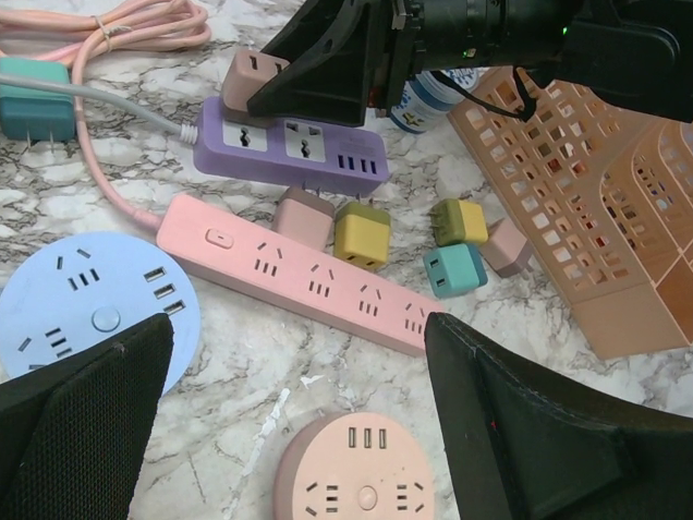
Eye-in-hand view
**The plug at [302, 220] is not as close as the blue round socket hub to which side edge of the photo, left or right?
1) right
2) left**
2

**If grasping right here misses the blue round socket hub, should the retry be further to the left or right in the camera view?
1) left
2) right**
1

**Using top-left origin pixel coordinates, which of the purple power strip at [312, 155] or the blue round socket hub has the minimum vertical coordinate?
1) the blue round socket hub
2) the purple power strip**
2

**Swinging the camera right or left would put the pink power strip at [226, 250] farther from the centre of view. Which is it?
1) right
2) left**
1

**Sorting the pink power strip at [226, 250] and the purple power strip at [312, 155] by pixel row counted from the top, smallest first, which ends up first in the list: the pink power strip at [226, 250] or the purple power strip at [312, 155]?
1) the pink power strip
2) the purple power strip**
2

